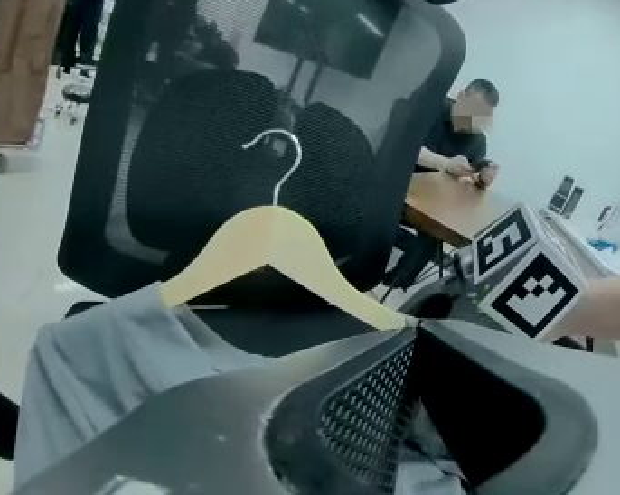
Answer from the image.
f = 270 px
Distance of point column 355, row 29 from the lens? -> 0.293 m
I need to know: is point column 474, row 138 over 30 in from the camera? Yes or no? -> yes
